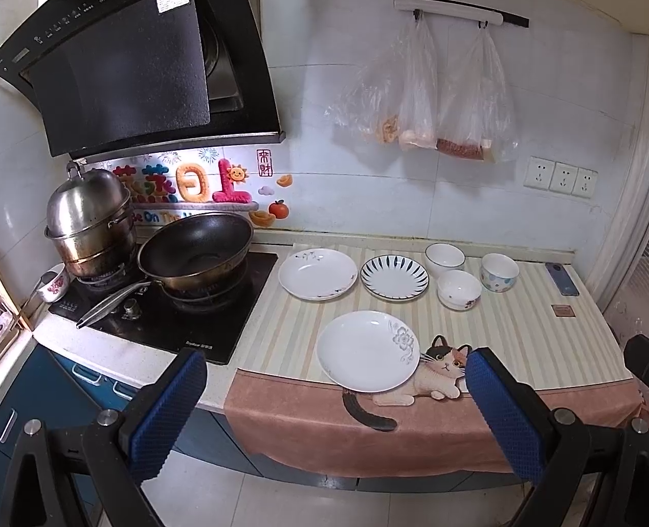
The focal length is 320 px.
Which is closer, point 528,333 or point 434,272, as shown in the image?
point 528,333

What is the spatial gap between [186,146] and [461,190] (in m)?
0.736

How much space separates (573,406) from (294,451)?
1.957ft

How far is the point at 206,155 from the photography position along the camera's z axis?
0.819m

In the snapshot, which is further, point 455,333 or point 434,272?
point 434,272

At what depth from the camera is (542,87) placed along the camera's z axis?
545mm

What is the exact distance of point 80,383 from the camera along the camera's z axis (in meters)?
0.718

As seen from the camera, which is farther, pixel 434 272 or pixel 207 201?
pixel 207 201

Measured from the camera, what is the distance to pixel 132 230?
802 millimetres

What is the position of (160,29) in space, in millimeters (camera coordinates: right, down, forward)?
(-321, -444, 414)

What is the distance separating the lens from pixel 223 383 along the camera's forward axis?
1.857 ft

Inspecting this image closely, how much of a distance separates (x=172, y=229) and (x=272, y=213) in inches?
11.80

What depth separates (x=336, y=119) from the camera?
2.143 ft

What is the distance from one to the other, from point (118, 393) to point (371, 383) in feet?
2.006

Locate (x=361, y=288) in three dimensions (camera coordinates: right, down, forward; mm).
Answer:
(93, 62, 787)

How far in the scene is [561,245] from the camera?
805mm

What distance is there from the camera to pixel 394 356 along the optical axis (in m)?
0.612
